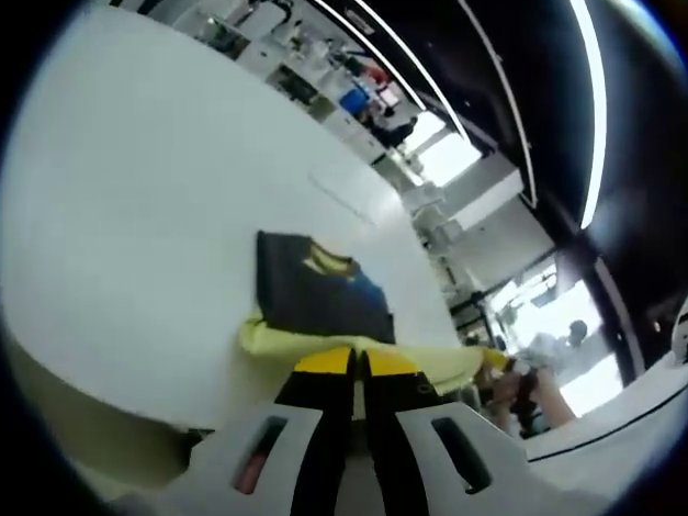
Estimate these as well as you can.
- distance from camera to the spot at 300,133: 0.76 meters
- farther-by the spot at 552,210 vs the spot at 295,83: 0.56 meters
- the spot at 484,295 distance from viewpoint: 1.02 meters
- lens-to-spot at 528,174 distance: 3.20 meters
